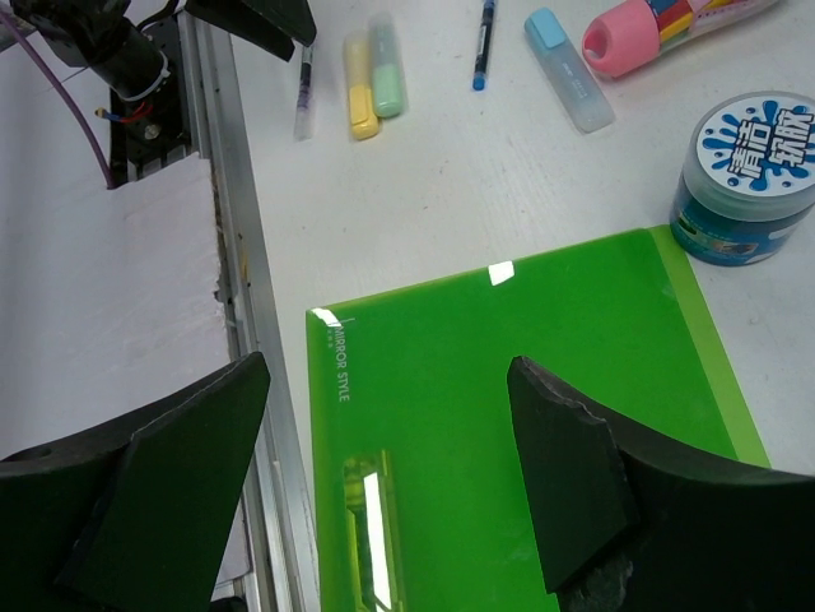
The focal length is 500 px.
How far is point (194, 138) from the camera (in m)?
0.49
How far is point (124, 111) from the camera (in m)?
0.53
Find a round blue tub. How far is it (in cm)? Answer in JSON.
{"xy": [750, 153], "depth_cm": 23.6}
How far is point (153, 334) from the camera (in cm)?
41.2
